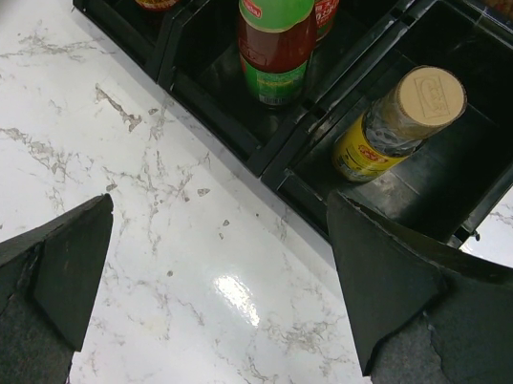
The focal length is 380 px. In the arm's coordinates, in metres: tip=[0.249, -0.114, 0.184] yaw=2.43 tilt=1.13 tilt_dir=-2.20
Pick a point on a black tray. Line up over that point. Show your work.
Black tray: pixel (442, 190)
Spot straight below the gripper: (256, 227)
Error right in the image ≈ 0.149 m
Error up in the image ≈ 0.027 m
Image right, in the arm's axes = (cos(yaw), sin(yaw)) = (cos(2.43), sin(2.43)) = (-0.757, 0.653)
Image up, in the arm's axes = (-sin(yaw), cos(yaw)) = (-0.653, -0.757)
Move = error right · image right + error up · image up = 0.149 · (-0.757, 0.653) + 0.027 · (-0.653, -0.757) = (-0.130, 0.077) m
Goal = tip + move = (0.249, -0.114) + (-0.130, 0.077) = (0.119, -0.037) m
Length of the move = √((-0.130)² + 0.077²) = 0.151 m
Lined up before moving (within 0.02 m)? 0.151 ≥ 0.02, so no
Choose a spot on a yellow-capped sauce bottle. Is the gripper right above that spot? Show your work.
Yellow-capped sauce bottle: pixel (428, 99)
Spot straight below the gripper: (256, 227)
Error right in the image ≈ 0.091 m
Error up in the image ≈ 0.045 m
Image right, in the arm's axes = (cos(yaw), sin(yaw)) = (cos(2.43), sin(2.43)) = (-0.757, 0.653)
Image up, in the arm's axes = (-sin(yaw), cos(yaw)) = (-0.653, -0.757)
Move = error right · image right + error up · image up = 0.091 · (-0.757, 0.653) + 0.045 · (-0.653, -0.757) = (-0.098, 0.025) m
Goal = tip + move = (0.249, -0.114) + (-0.098, 0.025) = (0.151, -0.089) m
Length of the move = √((-0.098)² + 0.025²) = 0.101 m
Lined up (within 0.02 m)? 0.101 ≥ 0.02, so no
